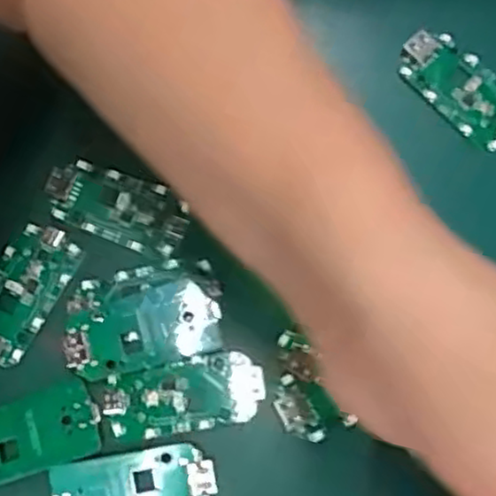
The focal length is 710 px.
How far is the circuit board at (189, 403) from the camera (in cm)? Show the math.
Endpoints: (99, 415), (264, 382)
Physical size ~ 6.8 cm
Size in pixels = sqrt((264 - 99)**2 + (415 - 382)**2) = 168 px
Distance from the camera = focal length * physical size / size in pixels = 710 * 6.8 / 168 = 28.7 cm
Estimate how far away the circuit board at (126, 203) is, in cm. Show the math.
Endpoints: (48, 180), (186, 232)
Physical size ~ 6.5 cm
Size in pixels = sqrt((186 - 48)**2 + (232 - 180)**2) = 147 px
Distance from the camera = focal length * physical size / size in pixels = 710 * 6.5 / 147 = 31.4 cm
